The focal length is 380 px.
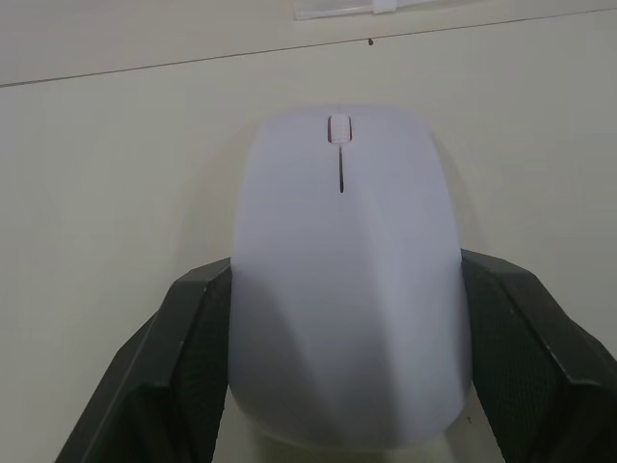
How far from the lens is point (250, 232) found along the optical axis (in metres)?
0.093

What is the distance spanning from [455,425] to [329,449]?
2.7cm

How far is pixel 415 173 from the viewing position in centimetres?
10.1

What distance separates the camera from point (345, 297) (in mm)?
80

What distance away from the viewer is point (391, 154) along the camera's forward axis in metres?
0.104

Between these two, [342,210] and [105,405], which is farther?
[342,210]

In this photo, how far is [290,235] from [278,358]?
2.8cm

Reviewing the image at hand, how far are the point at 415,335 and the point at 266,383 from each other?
0.107 feet

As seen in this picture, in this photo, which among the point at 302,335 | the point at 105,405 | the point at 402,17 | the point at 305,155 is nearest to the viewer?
the point at 105,405

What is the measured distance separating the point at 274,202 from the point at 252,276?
0.021m

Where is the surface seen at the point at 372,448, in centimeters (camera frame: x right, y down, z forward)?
(1.3, 4.3, 7.4)

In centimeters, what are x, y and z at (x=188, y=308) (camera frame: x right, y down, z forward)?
(-2.2, 1.4, 6.7)

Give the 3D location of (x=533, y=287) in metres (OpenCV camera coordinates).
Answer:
(0.042, 0.011, 0.070)

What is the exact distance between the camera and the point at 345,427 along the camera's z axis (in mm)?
74

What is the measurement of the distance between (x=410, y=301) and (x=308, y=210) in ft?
0.106

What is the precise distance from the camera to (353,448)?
0.075 meters

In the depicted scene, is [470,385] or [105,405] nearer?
[105,405]

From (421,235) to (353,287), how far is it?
0.072 ft

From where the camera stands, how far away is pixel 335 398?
75mm

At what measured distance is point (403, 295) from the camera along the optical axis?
80 mm

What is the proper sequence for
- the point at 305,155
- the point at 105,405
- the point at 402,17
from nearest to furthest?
the point at 105,405, the point at 305,155, the point at 402,17

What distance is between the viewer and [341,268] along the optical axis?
8.4cm
